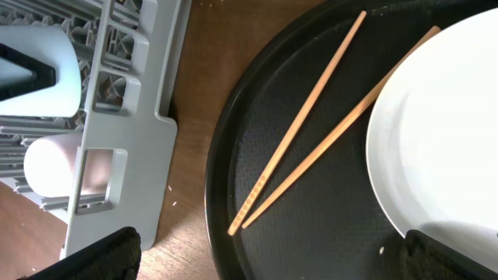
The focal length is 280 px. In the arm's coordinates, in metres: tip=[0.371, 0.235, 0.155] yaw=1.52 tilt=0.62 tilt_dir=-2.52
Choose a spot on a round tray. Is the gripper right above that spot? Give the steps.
Round tray: at (304, 252)
Spot straight below the gripper: (345, 190)
Gap right in the picture ≈ -0.037 m
Gap up in the picture ≈ -0.059 m
Picture right, in the arm's axes = (cos(yaw), sin(yaw)) = (cos(1.52), sin(1.52)) = (0.051, 0.999)
Picture up, in the arm's axes = (-sin(yaw), cos(yaw)) = (-0.999, 0.051)
Move = gap right · picture right + gap up · picture up = -0.037 · (0.051, 0.999) + (-0.059) · (-0.999, 0.051) = (0.057, -0.040) m
Target = tip + move = (0.371, 0.235) + (0.057, -0.040) = (0.428, 0.195) m
Length of the move = √(0.057² + (-0.040)²) = 0.070 m
Lined up (within 0.02 m)? 0.070 ≥ 0.02, so no
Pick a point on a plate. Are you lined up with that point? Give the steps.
Plate: at (455, 134)
Spot straight below the gripper: (345, 190)
Gap right in the picture ≈ 0.082 m
Gap up in the picture ≈ 0.046 m
Picture right, in the arm's axes = (cos(yaw), sin(yaw)) = (cos(1.52), sin(1.52)) = (0.051, 0.999)
Picture up, in the arm's axes = (-sin(yaw), cos(yaw)) = (-0.999, 0.051)
Move = gap right · picture right + gap up · picture up = 0.082 · (0.051, 0.999) + 0.046 · (-0.999, 0.051) = (-0.042, 0.084) m
Target = tip + move = (0.371, 0.235) + (-0.042, 0.084) = (0.329, 0.319) m
Length of the move = √((-0.042)² + 0.084²) = 0.094 m
Lined up (within 0.02 m)? 0.094 ≥ 0.02, so no
